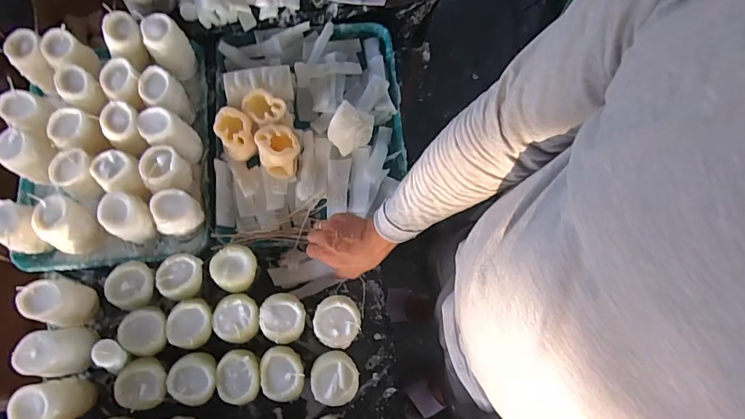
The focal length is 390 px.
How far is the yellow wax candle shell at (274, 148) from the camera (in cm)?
67.2
